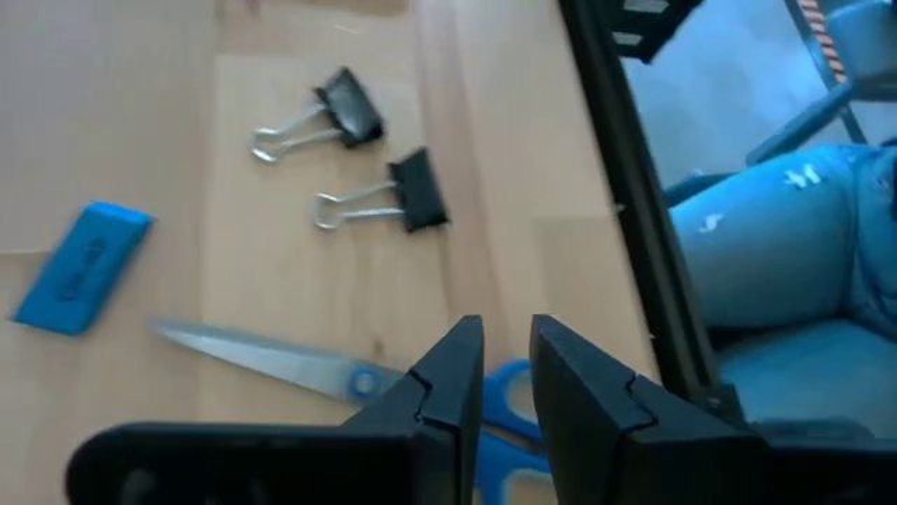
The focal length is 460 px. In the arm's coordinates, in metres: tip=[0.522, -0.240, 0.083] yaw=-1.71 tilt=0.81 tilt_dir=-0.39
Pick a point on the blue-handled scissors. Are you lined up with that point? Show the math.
Blue-handled scissors: pixel (351, 379)
Where the gripper would land, going straight down: (430, 384)
Gap right in the picture ≈ -0.030 m
Gap up in the picture ≈ 0.000 m
Picture right, in the arm's axes = (cos(yaw), sin(yaw)) = (cos(-1.71), sin(-1.71)) = (-0.139, -0.990)
Picture up, in the arm's axes = (-sin(yaw), cos(yaw)) = (0.990, -0.139)
Move = gap right × picture right + gap up × picture up = -0.030 × (-0.139, -0.990) + 0.000 × (0.990, -0.139) = (0.004, 0.030) m
Target = tip + move = (0.522, -0.240) + (0.004, 0.030) = (0.526, -0.210) m
Length of the move = √(0.004² + 0.030²) = 0.030 m
Lined up (within 0.02 m)? 0.030 ≥ 0.02, so no
